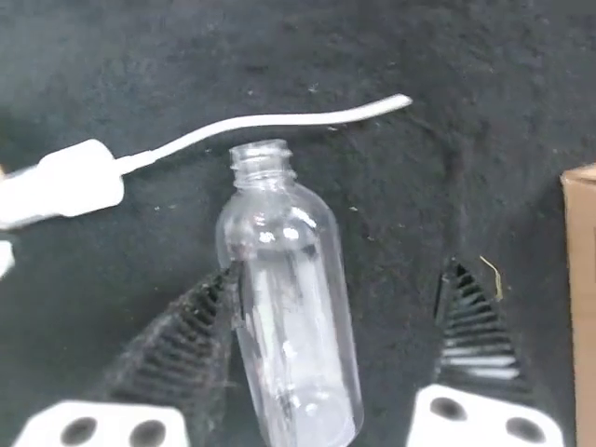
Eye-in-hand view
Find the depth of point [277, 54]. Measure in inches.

around 6.2 inches

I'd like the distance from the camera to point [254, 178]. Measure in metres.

around 0.144 metres

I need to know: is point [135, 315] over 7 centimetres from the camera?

yes

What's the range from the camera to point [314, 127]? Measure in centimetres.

around 16.4 centimetres

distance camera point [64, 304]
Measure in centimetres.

around 17.2 centimetres

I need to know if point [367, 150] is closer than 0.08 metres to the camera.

no

